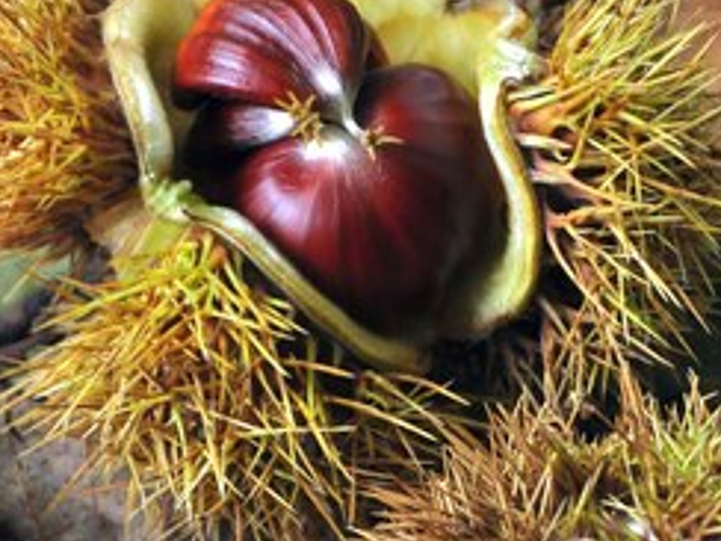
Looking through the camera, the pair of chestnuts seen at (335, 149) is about 27.5cm away.
